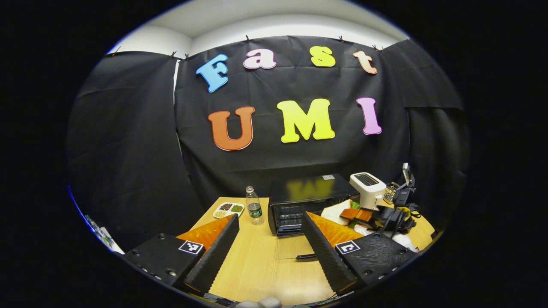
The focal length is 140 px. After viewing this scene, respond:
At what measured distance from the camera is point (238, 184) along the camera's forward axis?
845 mm

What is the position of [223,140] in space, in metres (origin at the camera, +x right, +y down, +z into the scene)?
(-0.305, -0.119, 0.799)

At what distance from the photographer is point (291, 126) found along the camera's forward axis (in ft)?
2.57

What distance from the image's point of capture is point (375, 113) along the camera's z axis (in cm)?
68.1

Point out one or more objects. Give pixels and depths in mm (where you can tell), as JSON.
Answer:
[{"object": "black electric oven", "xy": [305, 190], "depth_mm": 472}, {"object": "sandwich", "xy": [335, 211]}, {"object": "water bottle", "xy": [254, 208]}, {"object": "wooden table", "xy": [257, 265]}]

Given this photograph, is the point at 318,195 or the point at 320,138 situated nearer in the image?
the point at 318,195

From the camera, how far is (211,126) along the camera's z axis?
787mm

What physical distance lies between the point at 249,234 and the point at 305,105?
0.83 m

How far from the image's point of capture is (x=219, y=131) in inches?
31.03

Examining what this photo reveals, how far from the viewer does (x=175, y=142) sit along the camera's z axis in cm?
72.8

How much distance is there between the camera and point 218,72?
2.314 feet

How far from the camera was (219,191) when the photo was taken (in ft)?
2.89

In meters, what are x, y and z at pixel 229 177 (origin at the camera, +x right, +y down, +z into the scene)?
(-0.276, 0.151, 0.838)

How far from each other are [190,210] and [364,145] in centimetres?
130.6

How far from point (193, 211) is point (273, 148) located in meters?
0.78

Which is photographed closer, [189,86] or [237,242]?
[237,242]

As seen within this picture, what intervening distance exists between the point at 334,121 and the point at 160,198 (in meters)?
1.21

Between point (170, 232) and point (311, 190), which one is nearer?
point (311, 190)
